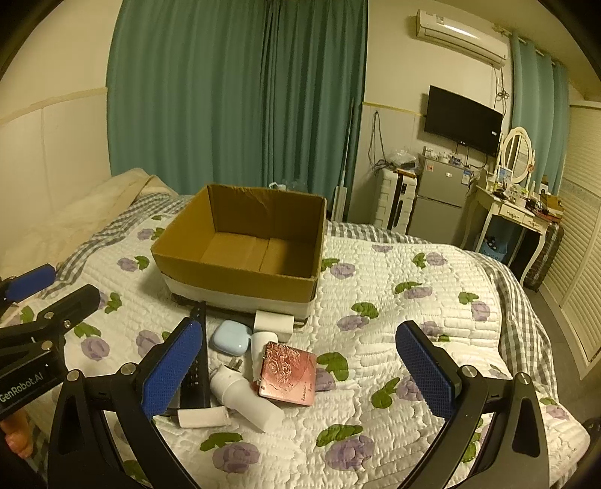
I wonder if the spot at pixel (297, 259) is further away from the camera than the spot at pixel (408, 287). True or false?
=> True.
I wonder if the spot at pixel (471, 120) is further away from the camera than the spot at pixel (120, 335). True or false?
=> True.
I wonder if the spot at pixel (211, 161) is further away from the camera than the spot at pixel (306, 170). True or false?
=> False.
